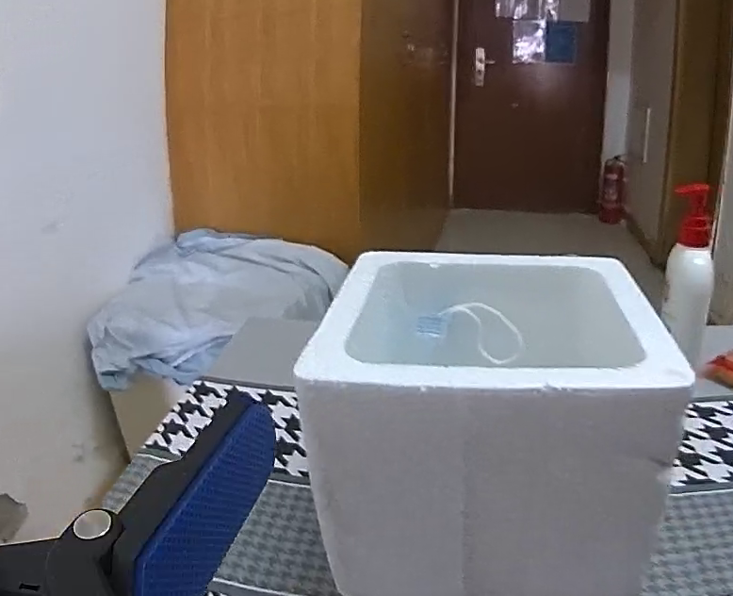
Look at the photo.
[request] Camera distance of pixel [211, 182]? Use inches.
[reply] Its depth is about 63.4 inches.
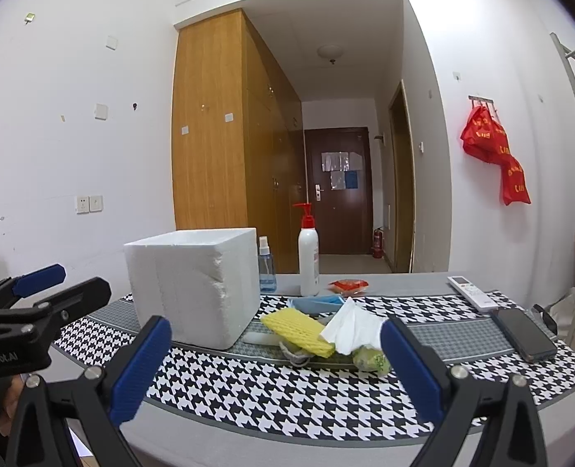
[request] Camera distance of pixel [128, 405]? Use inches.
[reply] Its depth is about 2.3 inches.
